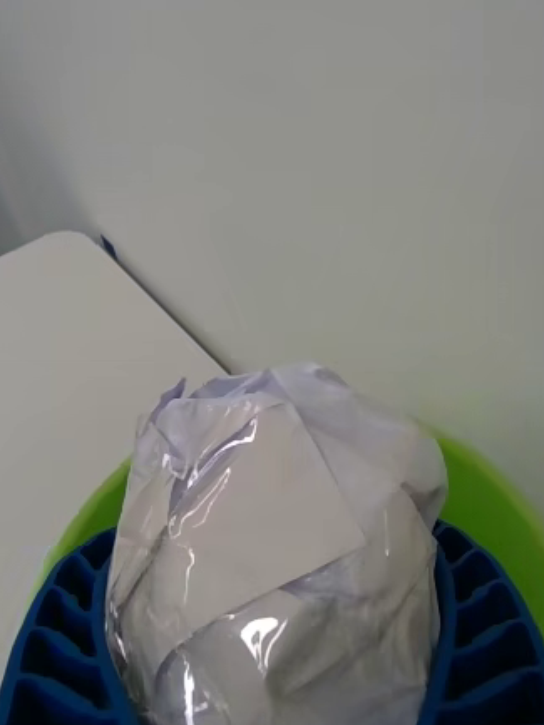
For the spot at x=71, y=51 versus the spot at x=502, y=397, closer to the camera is the spot at x=502, y=397.
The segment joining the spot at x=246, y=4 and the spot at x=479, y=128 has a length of 14.0cm.
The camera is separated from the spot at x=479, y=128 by 23.6cm.
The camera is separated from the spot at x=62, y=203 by 75.4cm.
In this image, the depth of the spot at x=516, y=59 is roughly 21.0cm.
